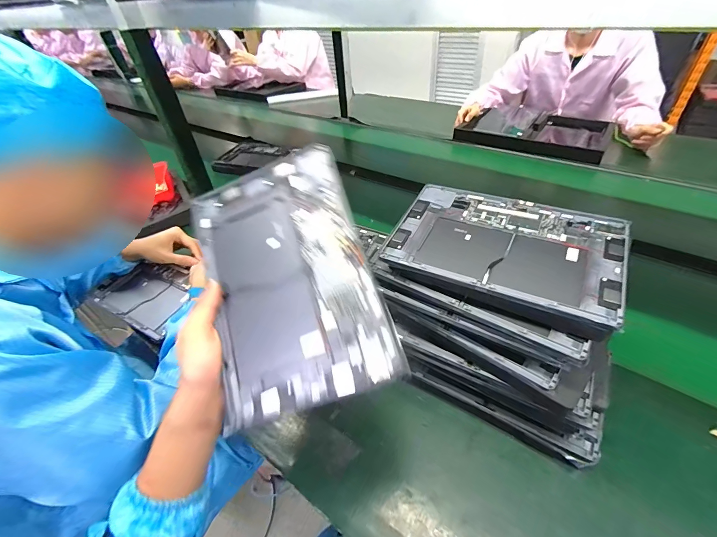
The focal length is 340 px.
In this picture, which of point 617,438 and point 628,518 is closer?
point 628,518

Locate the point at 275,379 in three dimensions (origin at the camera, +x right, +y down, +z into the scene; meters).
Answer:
(-0.078, 0.104, 0.315)

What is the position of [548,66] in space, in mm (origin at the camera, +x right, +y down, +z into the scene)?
(699, -742, 1232)

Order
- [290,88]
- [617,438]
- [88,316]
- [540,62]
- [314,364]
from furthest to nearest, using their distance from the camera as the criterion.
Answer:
1. [290,88]
2. [88,316]
3. [540,62]
4. [617,438]
5. [314,364]

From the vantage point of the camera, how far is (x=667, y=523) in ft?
1.18

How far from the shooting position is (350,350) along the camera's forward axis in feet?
1.01

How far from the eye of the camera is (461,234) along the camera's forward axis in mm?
432

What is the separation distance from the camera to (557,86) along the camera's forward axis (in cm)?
124.7

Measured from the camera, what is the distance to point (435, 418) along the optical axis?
463mm

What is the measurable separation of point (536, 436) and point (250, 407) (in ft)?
1.15

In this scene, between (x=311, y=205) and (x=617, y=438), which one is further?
(x=617, y=438)

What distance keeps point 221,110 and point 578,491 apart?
2206mm

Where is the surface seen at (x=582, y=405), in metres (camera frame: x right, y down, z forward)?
(0.238, 0.146, 0.358)

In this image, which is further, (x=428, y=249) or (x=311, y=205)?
(x=428, y=249)

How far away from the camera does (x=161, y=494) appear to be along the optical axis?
31.8cm

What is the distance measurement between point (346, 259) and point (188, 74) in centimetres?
229.7

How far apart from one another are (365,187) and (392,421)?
2.415ft

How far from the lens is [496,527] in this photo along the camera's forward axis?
1.222ft

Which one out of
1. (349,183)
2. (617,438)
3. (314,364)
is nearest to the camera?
(314,364)

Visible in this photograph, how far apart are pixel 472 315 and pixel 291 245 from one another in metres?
0.21

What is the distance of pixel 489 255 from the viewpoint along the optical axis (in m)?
0.40

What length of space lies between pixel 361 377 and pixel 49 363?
325mm

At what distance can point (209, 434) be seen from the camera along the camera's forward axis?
1.106 ft
